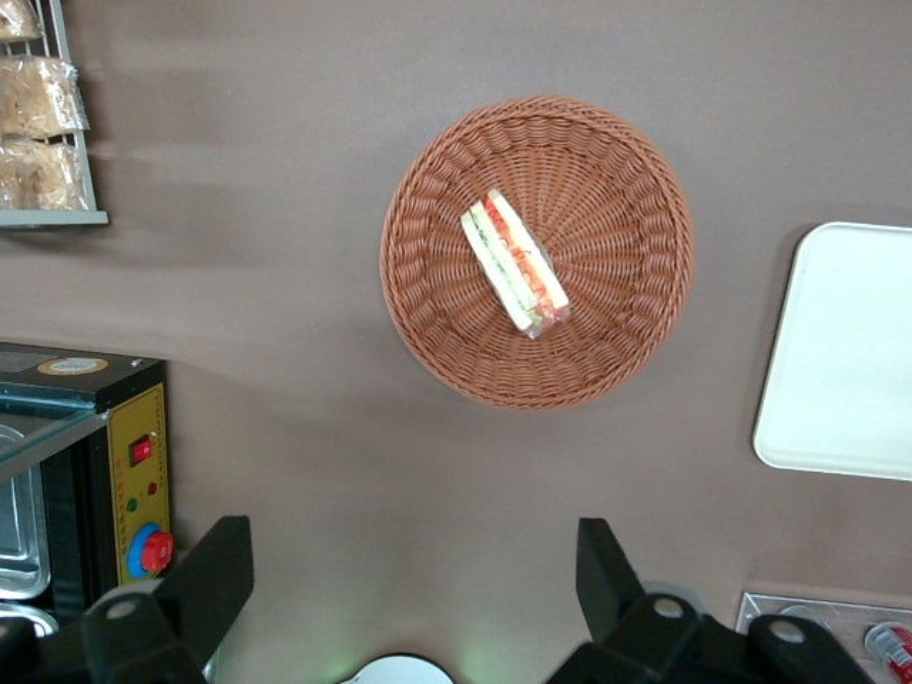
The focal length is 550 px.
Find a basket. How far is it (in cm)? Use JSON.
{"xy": [428, 307], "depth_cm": 57.2}
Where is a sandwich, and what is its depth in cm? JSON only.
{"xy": [515, 264], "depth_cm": 48.6}
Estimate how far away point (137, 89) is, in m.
0.56
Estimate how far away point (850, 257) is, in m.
0.55
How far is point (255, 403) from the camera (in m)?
0.64
